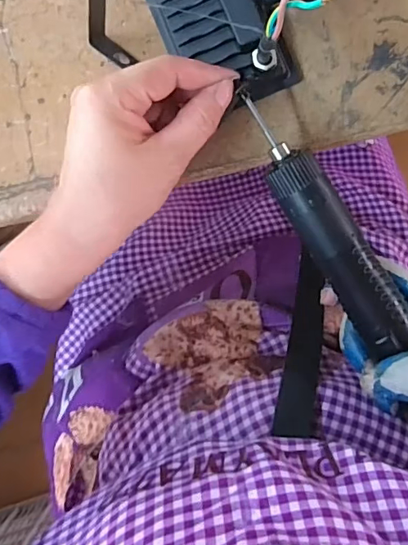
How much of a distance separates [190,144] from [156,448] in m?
0.220

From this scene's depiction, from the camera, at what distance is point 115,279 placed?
560 mm

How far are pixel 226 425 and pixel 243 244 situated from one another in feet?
0.766

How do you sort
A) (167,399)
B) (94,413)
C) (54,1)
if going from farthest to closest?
(94,413) → (167,399) → (54,1)

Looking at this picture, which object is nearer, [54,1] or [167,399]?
[54,1]

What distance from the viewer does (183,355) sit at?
42.6cm

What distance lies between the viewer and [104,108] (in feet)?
0.762

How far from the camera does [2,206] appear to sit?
0.344 meters

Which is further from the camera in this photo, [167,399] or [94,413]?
[94,413]

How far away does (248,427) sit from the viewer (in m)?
0.337

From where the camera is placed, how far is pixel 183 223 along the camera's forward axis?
57.7 cm

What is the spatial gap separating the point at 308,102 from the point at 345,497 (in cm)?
22.7

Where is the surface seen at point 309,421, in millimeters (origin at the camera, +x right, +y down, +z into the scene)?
(72, 93, 334)

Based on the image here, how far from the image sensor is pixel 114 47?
30.7cm

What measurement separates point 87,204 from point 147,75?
0.237ft

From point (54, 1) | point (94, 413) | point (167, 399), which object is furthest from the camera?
point (94, 413)

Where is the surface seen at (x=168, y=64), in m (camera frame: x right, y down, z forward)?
(-0.019, -0.110, 0.241)

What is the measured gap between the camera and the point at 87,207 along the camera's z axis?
25.1 centimetres

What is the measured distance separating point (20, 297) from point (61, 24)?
18.3 centimetres

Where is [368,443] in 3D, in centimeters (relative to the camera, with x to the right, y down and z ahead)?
(11.2, 10.9, 33.6)

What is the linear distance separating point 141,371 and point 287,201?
21.0 cm

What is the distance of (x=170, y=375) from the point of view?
1.387 ft
